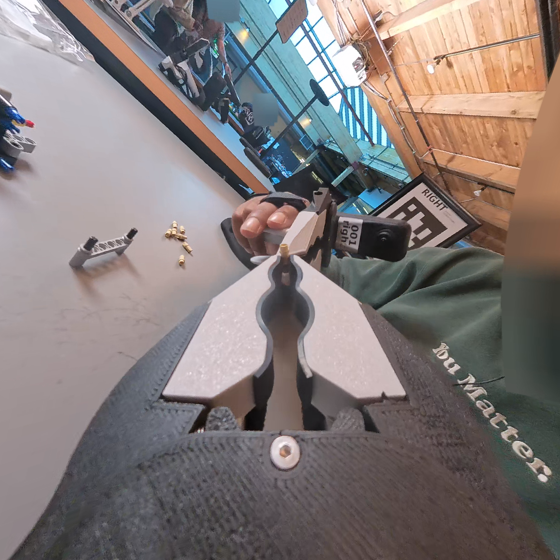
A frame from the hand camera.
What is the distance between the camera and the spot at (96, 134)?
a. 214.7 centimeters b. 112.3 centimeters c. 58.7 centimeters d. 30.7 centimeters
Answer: d. 30.7 centimeters
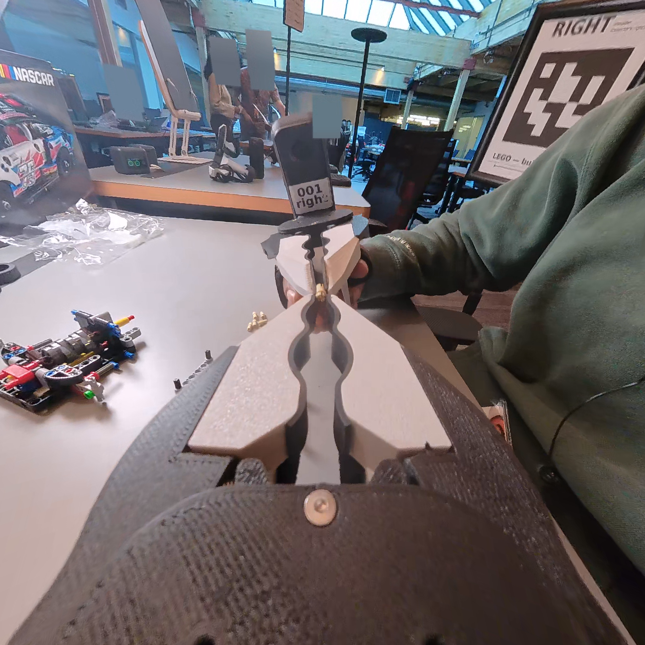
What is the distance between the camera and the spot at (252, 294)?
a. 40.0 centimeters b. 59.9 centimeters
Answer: a. 40.0 centimeters
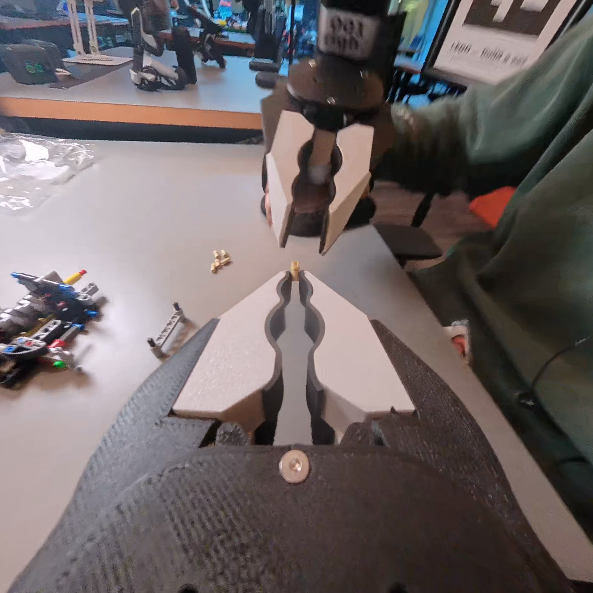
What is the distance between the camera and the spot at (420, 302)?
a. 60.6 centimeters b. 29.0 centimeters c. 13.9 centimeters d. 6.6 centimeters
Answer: b. 29.0 centimeters
